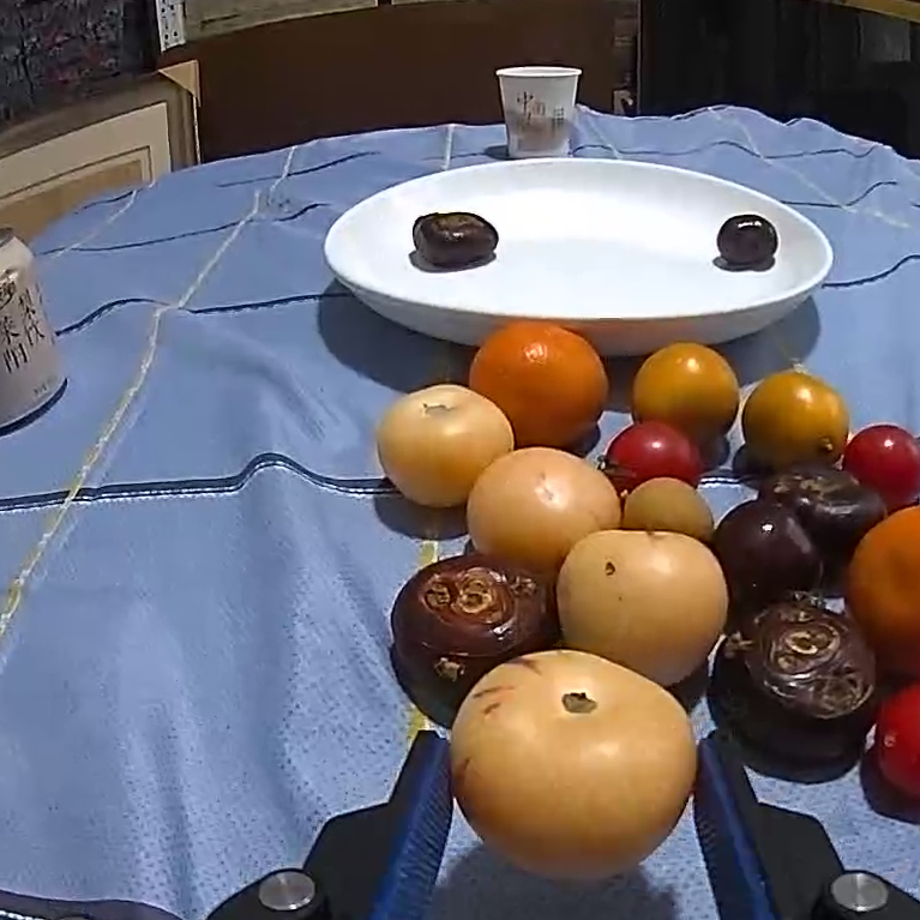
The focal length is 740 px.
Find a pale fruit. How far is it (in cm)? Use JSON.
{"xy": [570, 757], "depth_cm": 10.9}
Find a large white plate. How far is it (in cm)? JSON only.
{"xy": [603, 253], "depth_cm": 38.3}
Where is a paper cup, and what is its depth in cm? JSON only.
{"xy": [536, 97], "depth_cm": 52.7}
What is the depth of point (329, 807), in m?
0.157
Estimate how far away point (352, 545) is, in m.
0.217
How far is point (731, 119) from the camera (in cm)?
69.1
